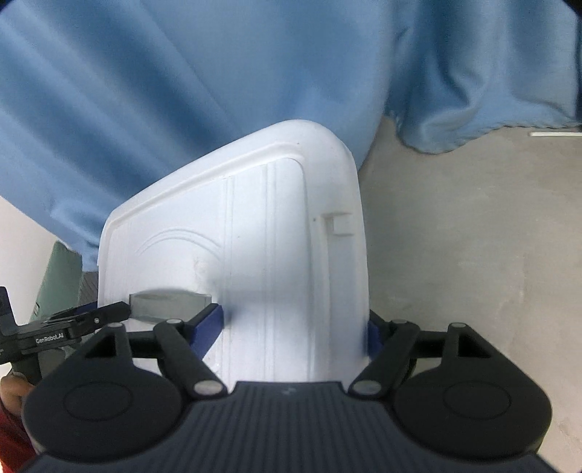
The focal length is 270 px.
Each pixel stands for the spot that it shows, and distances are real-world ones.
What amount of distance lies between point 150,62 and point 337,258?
0.48 metres

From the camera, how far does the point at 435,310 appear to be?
0.935 ft

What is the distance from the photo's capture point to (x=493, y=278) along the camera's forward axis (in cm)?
26.3

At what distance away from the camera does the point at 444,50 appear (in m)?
0.25

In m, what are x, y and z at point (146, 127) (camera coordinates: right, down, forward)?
(-0.273, -0.222, 0.419)

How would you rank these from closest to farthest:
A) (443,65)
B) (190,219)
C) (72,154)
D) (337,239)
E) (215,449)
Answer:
1. (215,449)
2. (337,239)
3. (190,219)
4. (443,65)
5. (72,154)

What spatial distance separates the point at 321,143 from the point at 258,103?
302mm

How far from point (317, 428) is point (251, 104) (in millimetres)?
436

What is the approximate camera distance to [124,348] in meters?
0.07

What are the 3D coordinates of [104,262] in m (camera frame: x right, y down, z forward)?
(-0.208, 0.019, 0.249)

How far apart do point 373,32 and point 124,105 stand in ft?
1.36

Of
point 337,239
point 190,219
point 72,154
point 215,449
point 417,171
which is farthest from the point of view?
point 72,154

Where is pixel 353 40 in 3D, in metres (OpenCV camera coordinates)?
(0.070, -0.231, 0.233)

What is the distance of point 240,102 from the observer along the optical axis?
0.39 m

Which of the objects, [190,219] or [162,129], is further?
[162,129]

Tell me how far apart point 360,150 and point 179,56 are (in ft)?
1.13

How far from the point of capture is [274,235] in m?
0.14

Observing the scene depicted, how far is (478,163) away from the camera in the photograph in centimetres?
33.0

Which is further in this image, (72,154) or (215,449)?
(72,154)

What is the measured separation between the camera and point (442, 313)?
0.28m

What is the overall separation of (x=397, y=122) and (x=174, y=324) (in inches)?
17.46

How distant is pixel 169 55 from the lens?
0.34 meters

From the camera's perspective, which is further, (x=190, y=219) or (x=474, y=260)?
(x=474, y=260)
